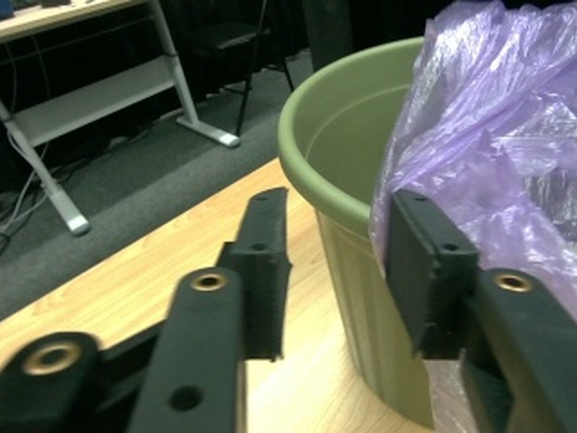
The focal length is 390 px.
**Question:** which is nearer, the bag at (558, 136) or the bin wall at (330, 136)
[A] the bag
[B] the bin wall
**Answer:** [A] the bag

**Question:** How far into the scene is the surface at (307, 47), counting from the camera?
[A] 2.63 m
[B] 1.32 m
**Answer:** [A] 2.63 m

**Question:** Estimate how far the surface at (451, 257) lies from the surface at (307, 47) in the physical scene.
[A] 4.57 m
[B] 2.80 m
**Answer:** [B] 2.80 m

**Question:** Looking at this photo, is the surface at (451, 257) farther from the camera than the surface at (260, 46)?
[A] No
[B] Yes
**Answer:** [A] No

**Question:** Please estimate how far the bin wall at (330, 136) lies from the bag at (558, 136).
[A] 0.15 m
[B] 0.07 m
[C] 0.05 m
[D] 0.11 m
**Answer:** [A] 0.15 m

